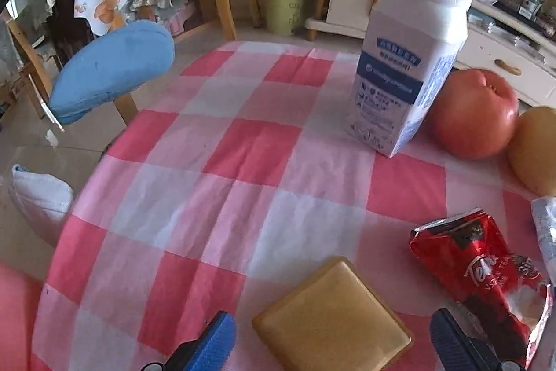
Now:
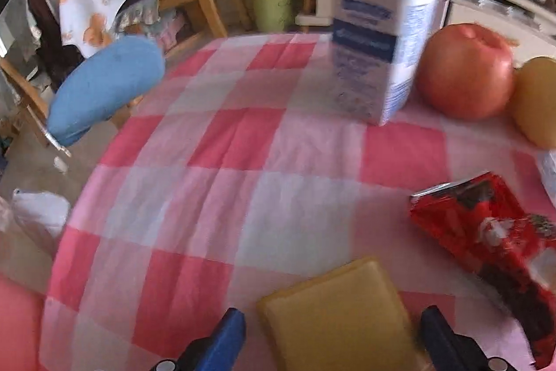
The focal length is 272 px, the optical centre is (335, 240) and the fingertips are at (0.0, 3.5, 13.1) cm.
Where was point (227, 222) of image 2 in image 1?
[241, 234]
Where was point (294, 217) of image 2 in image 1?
[304, 236]
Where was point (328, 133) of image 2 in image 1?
[341, 159]
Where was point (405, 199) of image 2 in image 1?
[407, 231]
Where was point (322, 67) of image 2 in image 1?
[338, 89]
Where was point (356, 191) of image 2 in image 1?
[363, 218]
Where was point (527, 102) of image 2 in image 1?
[525, 149]
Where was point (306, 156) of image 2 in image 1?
[320, 179]
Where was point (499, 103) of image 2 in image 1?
[499, 147]
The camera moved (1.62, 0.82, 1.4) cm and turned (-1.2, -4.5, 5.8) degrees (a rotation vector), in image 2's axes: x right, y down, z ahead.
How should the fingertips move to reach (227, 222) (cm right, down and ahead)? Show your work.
Same point in image 1: (241, 234)
Lens distortion: small
Without the rotation = (241, 234) rotated by (1.2, 4.5, -5.8) degrees = (264, 237)
Parallax in x = 264 - 227 = 37 px
Pixels from centre = 264 - 335 = -71 px
Depth = (focal length * move right - pixels from centre * move ahead) / parallax = (272 * 1.62 - (-71) * 1.4) / 37 = (440.64 - (-99.4)) / 37 = 540.04 / 37 = 14.6 cm
Right of the camera ~ -6.1 cm
Down from the camera ~ -1.0 cm
Offset = (right, down, depth) - fingertips = (-6.1, -1.0, 14.6) - (0.0, 3.5, 13.1) = (-6.1, -4.5, 1.5) cm
Between the fingers? no
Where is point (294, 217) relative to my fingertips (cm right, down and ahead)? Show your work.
Same point in image 1: (304, 236)
Lens distortion: small
Without the rotation = (304, 236) rotated by (1.2, 4.5, -5.8) degrees = (325, 232)
Parallax in x = 325 - 294 = 31 px
Pixels from centre = 325 - 335 = -10 px
Depth = (focal length * move right - pixels from centre * move ahead) / parallax = (272 * 1.62 - (-10) * 1.4) / 31 = (440.64 - (-14)) / 31 = 454.64 / 31 = 14.7 cm
Right of the camera = (x - centre x) * depth / focal length = (294 - 335) * 14.7 / 272 = -2.2 cm
Down from the camera = (y - centre y) * depth / focal length = (217 - 240) * 14.7 / 272 = -1.2 cm
Offset = (right, down, depth) - fingertips = (-2.2, -1.2, 14.7) - (0.0, 3.5, 13.1) = (-2.2, -4.7, 1.6) cm
Between the fingers? no
